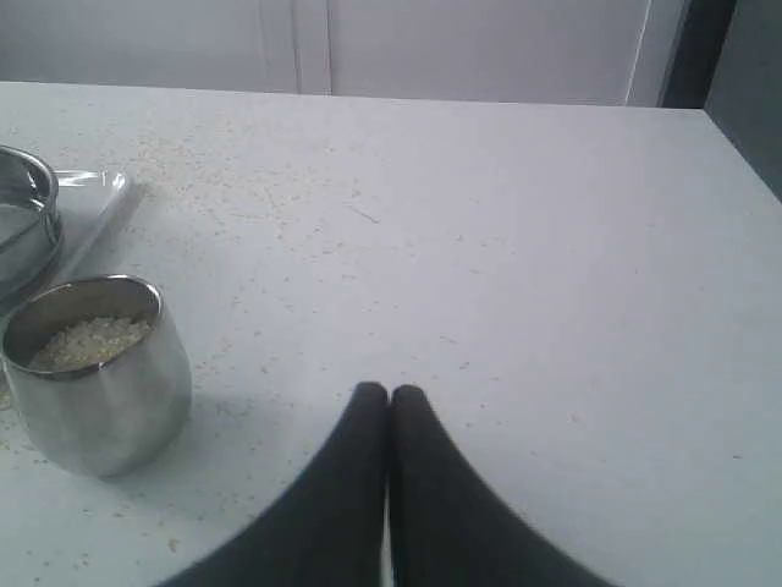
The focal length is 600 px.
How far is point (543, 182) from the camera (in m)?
0.565
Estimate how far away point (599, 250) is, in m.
0.472
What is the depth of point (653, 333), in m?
0.394
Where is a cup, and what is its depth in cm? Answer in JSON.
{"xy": [102, 376], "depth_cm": 26.4}
